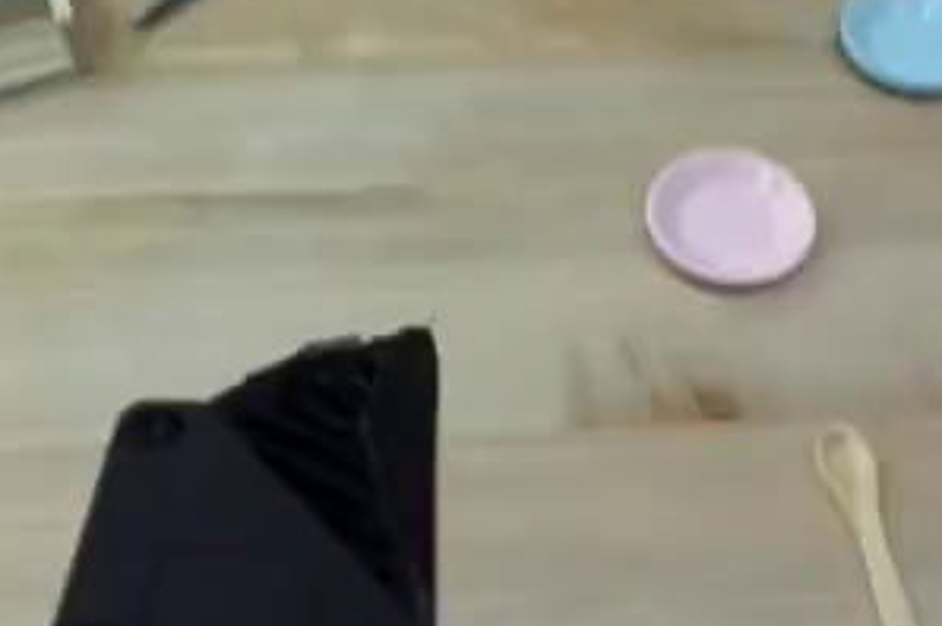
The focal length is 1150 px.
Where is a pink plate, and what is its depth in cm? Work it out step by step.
Location: (725, 203)
Endpoints: (646, 218), (813, 218)
Size in the image = 813 - 646 = 167 px
Physical size ~ 7.9 cm
Distance = focal length * physical size / size in the image = 1150 * 7.9 / 167 = 54.4 cm
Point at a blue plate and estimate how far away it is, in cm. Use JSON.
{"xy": [915, 23], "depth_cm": 61.8}
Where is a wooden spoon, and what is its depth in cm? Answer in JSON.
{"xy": [845, 463], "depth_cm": 48.7}
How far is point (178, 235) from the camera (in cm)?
56.4
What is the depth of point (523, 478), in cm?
48.9
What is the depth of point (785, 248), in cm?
53.8
